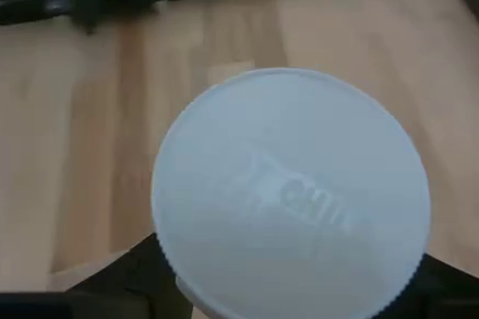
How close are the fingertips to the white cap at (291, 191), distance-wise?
Close to 49mm.
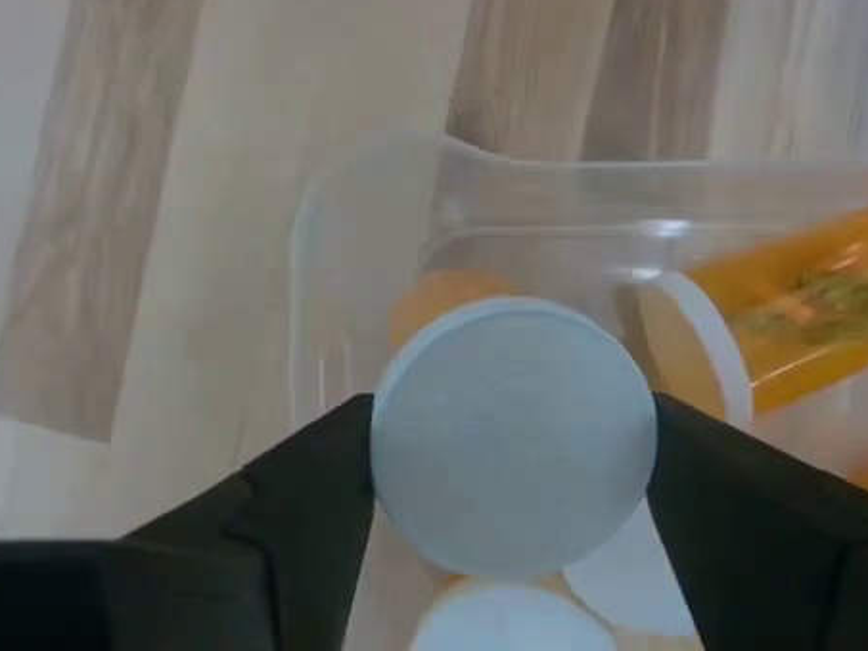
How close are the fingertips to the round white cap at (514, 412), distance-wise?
Close to 13mm.
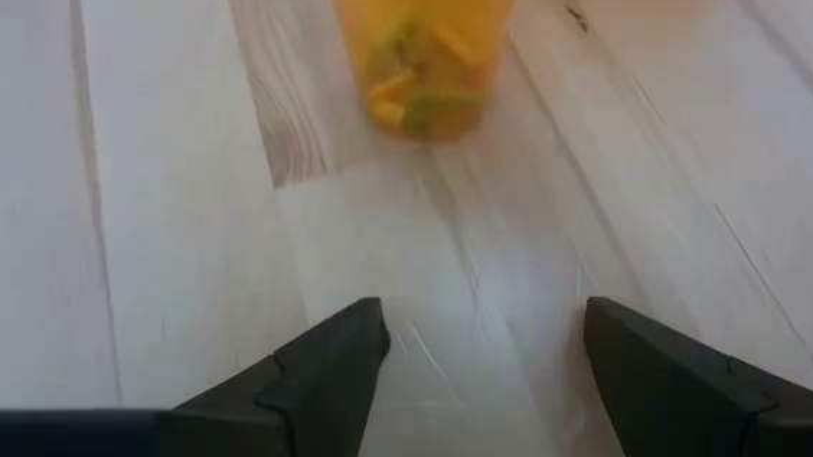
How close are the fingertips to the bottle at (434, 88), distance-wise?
Close to 54mm.
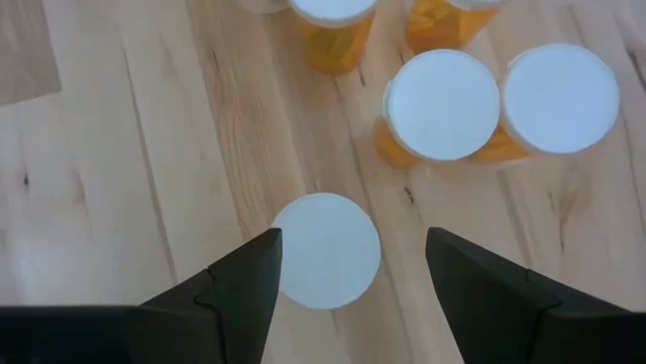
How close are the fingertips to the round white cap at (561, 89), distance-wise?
Close to 104mm.
